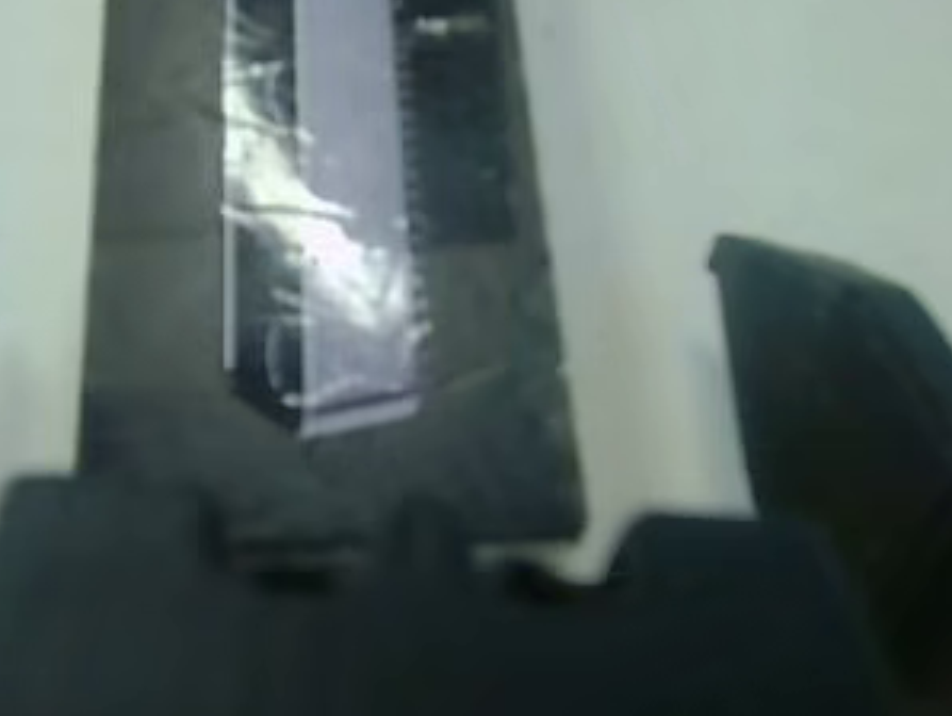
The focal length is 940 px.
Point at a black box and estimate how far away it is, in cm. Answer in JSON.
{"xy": [321, 350], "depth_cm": 9.9}
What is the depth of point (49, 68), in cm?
14.9
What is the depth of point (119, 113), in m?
0.112
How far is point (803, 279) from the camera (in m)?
0.094
